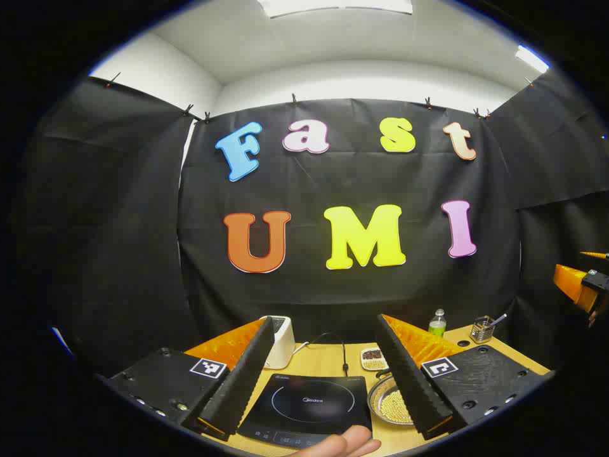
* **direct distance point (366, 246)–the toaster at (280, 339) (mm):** 529
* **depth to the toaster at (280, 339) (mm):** 528
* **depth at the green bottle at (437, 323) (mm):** 478
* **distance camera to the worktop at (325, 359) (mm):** 588
